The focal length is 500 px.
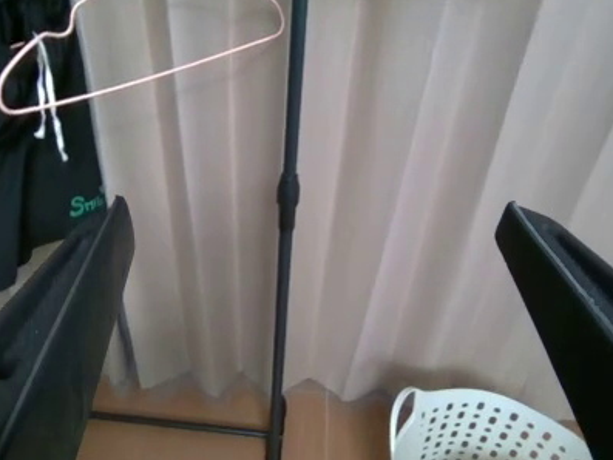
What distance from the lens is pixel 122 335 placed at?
1285 mm

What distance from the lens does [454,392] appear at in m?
1.094

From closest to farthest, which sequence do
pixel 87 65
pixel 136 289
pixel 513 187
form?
1. pixel 87 65
2. pixel 513 187
3. pixel 136 289

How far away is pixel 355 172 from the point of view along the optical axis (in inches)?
40.13

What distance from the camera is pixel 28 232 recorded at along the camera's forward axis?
2.799ft

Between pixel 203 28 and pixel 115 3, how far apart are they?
0.487 ft

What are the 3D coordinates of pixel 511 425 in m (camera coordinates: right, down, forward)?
(0.456, 0.433, 1.123)

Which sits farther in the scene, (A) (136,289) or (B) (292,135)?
(A) (136,289)

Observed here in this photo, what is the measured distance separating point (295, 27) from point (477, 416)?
939 millimetres

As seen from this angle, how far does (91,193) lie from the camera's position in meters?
0.965

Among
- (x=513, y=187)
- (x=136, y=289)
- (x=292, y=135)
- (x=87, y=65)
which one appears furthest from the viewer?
(x=136, y=289)

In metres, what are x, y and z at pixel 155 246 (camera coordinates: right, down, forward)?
(-0.338, 0.037, 1.122)

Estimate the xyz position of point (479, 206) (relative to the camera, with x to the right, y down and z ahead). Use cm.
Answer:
(33.6, -4.6, 99.7)

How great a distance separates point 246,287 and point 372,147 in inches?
19.05

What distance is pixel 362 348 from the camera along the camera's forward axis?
4.151ft

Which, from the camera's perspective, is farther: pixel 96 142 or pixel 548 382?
pixel 548 382

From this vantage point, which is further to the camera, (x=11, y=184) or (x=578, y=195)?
(x=578, y=195)

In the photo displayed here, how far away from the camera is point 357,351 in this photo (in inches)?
50.01

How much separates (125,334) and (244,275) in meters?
0.364

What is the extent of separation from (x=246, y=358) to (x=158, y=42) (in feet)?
2.845

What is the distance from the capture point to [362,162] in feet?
3.280

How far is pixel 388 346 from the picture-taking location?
131.9 cm

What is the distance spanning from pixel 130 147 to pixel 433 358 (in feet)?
2.822
